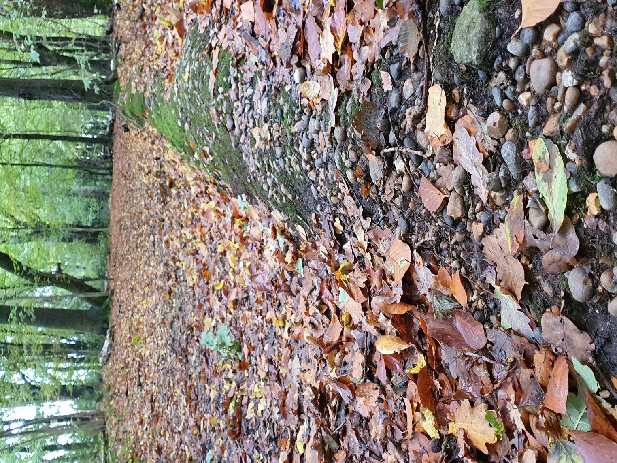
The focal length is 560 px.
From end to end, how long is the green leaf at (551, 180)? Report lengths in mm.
53
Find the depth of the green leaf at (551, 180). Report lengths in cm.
32.4
